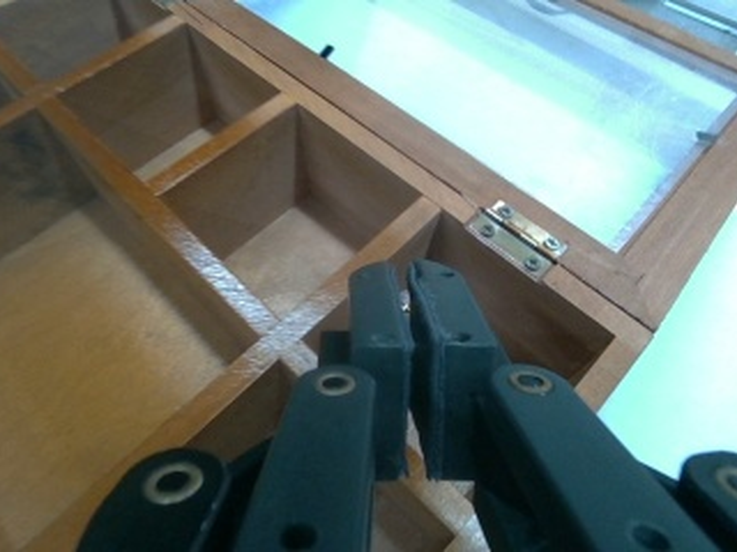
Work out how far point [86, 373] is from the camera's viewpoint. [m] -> 0.170 m
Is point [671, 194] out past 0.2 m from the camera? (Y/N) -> N
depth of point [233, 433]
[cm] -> 12.2 cm
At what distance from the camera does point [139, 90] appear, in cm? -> 19.1 cm
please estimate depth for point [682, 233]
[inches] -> 5.9 in
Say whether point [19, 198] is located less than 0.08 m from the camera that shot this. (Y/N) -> N
